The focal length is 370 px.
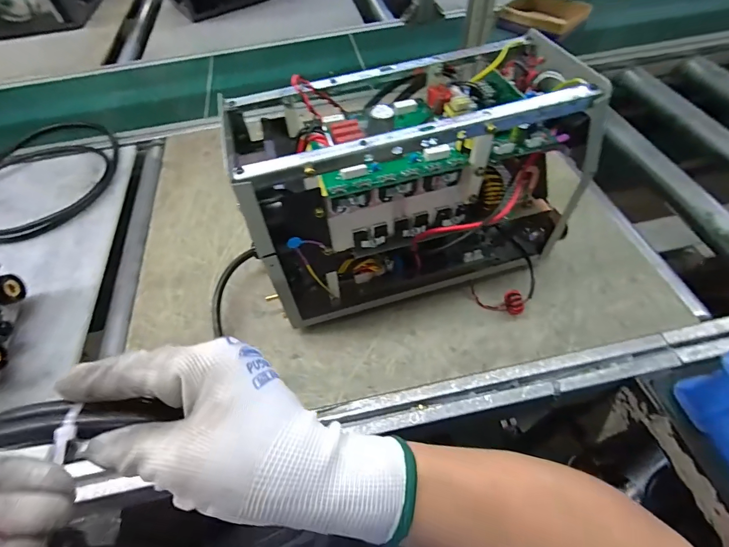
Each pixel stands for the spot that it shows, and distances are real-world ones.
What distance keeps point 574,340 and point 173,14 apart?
150.0 cm

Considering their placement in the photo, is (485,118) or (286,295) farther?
(286,295)

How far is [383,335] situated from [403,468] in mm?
278

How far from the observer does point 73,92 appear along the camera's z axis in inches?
33.78

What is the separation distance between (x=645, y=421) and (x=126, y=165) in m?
0.908

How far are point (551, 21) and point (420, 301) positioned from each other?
2.723 feet

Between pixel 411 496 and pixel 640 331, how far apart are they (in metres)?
0.405

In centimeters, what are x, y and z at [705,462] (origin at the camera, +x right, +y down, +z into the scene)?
(32.3, 17.9, 34.6)

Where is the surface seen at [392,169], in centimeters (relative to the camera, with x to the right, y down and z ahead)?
(2.6, -9.5, 33.6)

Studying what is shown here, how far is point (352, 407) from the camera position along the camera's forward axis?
16.07 inches

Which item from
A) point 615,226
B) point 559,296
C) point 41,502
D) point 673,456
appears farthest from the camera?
point 615,226

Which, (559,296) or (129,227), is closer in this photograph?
(559,296)

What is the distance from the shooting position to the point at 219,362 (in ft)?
0.558

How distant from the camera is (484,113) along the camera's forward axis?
1.019 feet

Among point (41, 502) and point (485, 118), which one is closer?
point (41, 502)

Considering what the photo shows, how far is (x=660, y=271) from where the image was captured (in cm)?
48.6

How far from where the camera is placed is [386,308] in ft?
1.563

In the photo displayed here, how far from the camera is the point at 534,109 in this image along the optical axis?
311mm

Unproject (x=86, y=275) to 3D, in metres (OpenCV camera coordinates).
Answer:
(-0.418, 0.003, 0.551)

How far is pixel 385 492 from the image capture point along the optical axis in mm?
170

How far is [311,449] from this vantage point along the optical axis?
165mm

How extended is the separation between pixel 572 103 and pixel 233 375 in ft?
1.120

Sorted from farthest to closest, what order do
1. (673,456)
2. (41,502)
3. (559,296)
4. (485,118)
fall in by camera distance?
(559,296)
(673,456)
(485,118)
(41,502)
